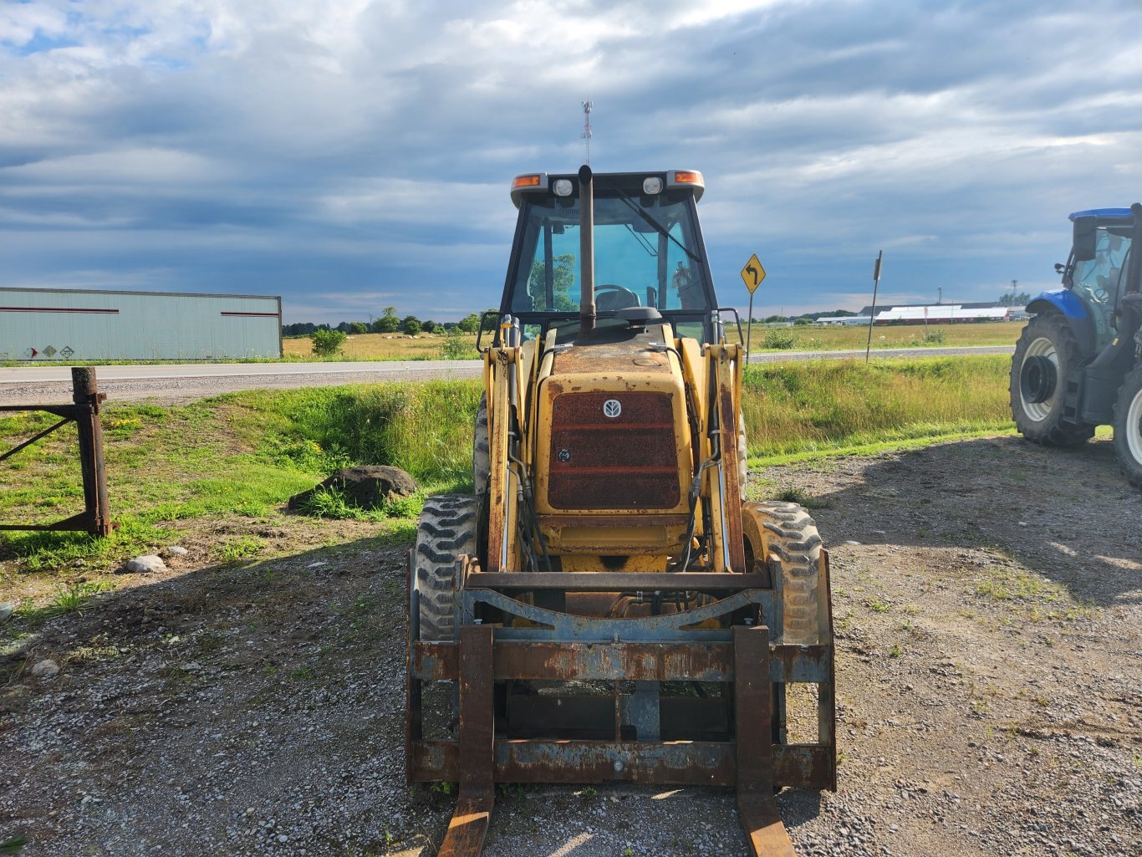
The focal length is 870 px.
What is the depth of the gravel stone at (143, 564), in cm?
685.5
